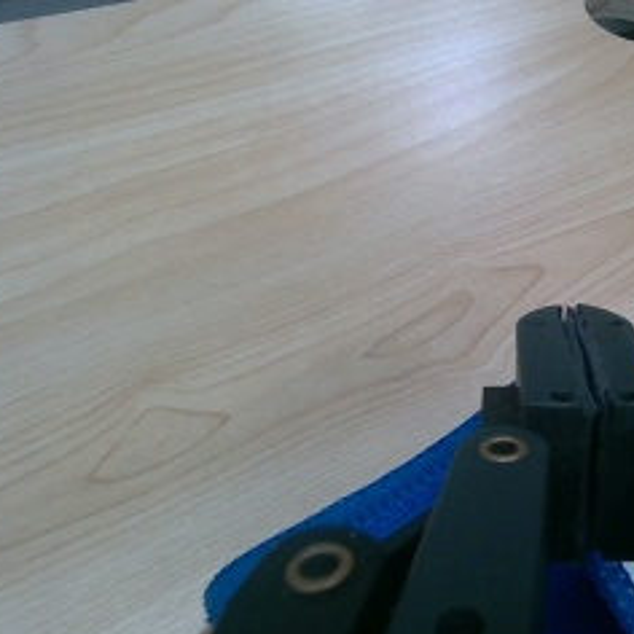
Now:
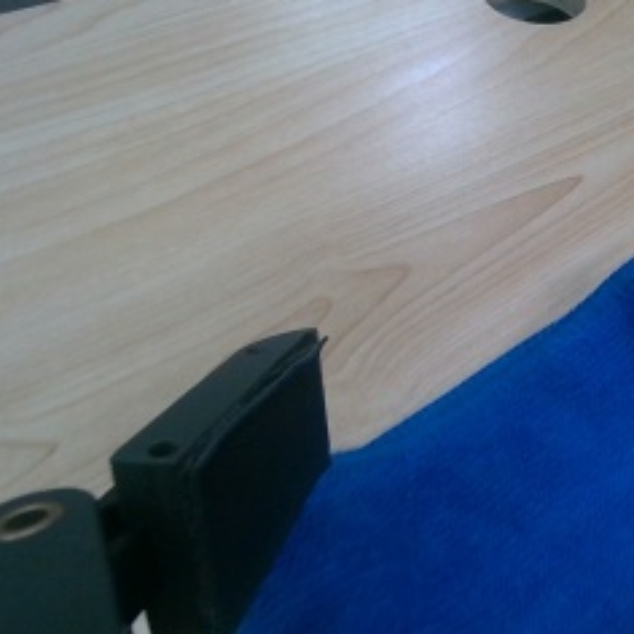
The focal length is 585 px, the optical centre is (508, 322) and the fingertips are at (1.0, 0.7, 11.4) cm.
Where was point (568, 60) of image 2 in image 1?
out of view
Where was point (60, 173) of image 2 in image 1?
[206, 155]
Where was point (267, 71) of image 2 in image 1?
[392, 70]
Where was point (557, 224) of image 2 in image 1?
out of view
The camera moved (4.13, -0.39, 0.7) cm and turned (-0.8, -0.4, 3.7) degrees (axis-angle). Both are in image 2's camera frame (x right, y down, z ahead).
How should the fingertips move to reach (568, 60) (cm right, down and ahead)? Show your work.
Same point in image 1: out of view, so can't triangulate
Depth ≈ 24.4 cm
Right of the camera = (x - centre x) * depth / focal length = (568 - 508) * 24.4 / 585 = 2.5 cm
Down from the camera = (y - centre y) * depth / focal length = (60 - 322) * 24.4 / 585 = -10.9 cm
From the fingertips = (right, down, depth) - fingertips = (2.5, -10.9, 24.4) - (1.0, 0.7, 11.4) = (1.5, -11.6, 13.0) cm
Between the fingers? no
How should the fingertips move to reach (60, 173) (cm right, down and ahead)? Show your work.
Same point in image 1: (206, 155)
Lens distortion: small
With the camera's turn undone = (206, 155) rotated by (0.8, 0.4, -3.7) degrees = (200, 167)
Parallax in x = 200 - 60 = 140 px
Pixels from centre = 200 - 508 = -308 px
Depth = (focal length * move right - pixels from centre * move ahead) / parallax = (585 * 4.13 - (-308) * 0.7) / 140 = (2416.05 - (-215.6)) / 140 = 2631.65 / 140 = 18.8 cm
Right of the camera ≈ -14.6 cm
Down from the camera ≈ -4.9 cm
From the fingertips = (right, down, depth) - fingertips = (-14.6, -4.9, 18.8) - (1.0, 0.7, 11.4) = (-15.6, -5.6, 7.4) cm
Between the fingers? no
